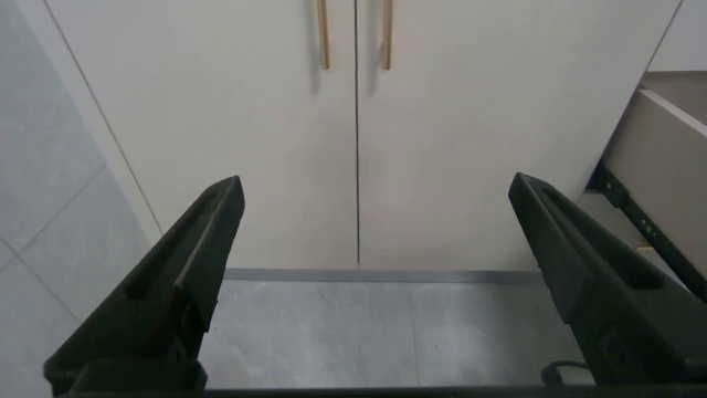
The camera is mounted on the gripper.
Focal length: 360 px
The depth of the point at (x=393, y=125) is 49 cm.
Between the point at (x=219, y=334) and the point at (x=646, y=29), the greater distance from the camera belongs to the point at (x=219, y=334).
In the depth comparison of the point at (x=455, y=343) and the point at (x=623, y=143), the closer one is the point at (x=623, y=143).
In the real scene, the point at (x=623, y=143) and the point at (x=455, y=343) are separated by 44 cm, point to point.
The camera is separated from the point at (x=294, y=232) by 64 cm.
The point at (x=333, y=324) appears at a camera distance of 74 cm.
